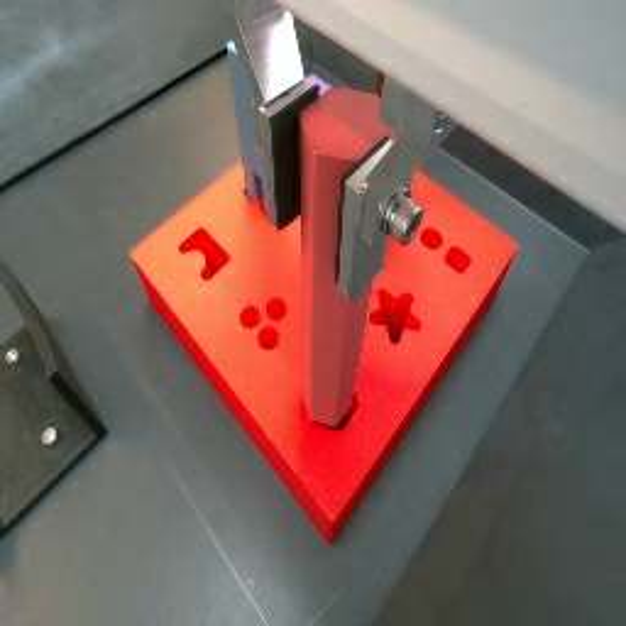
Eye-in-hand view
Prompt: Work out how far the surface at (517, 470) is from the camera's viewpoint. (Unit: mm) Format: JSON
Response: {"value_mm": 245}

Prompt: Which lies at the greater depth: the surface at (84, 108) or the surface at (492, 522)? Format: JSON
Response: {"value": "surface at (84, 108)"}

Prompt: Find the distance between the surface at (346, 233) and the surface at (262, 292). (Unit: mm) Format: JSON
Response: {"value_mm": 168}

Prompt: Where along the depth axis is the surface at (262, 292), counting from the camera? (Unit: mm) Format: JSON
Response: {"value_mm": 294}

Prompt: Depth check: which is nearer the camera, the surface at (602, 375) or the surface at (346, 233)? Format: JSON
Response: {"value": "surface at (346, 233)"}

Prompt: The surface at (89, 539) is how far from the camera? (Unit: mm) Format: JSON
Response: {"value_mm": 264}

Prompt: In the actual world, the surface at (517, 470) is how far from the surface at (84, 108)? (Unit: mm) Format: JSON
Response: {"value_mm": 534}

